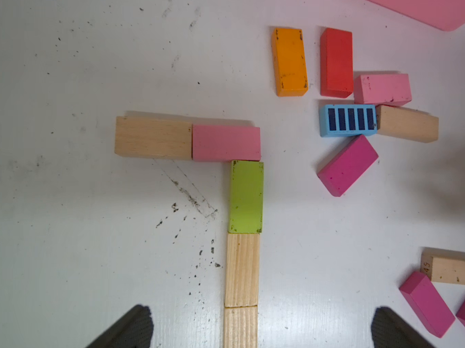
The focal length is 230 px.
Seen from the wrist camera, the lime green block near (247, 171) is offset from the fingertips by 1.4 centimeters left.
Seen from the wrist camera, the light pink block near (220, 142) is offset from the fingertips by 3.8 centimeters left.
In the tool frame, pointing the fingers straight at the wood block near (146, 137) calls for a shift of 9.6 centimeters left and 3.8 centimeters up.
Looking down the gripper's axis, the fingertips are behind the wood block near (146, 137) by 12.3 centimeters.
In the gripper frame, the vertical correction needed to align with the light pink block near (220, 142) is 3.1 centimeters up.
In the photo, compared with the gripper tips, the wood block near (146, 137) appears higher.
